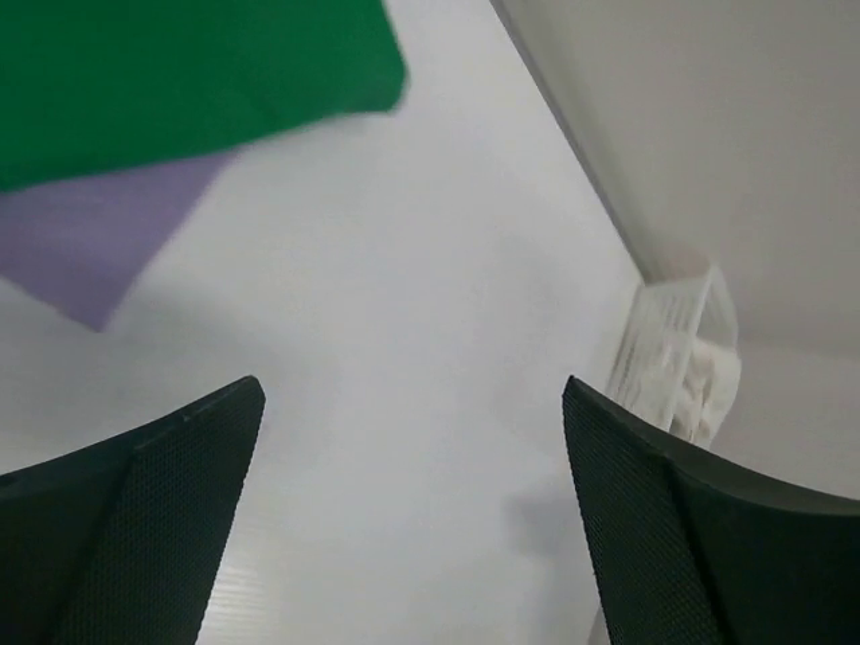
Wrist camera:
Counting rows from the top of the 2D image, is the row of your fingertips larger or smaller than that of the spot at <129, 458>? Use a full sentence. The row number is smaller for the fingertips.
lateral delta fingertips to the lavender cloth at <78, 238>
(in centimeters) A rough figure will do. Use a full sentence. Compared with the fingertips, the lavender cloth at <78, 238> sits off to the side by 15 centimeters left.
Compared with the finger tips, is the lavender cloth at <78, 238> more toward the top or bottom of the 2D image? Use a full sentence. The lavender cloth at <78, 238> is closer to the top edge than the finger tips.
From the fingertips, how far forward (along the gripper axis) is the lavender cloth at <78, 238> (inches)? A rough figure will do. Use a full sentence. The approach-axis offset between the TCP and the lavender cloth at <78, 238> is 4 inches.
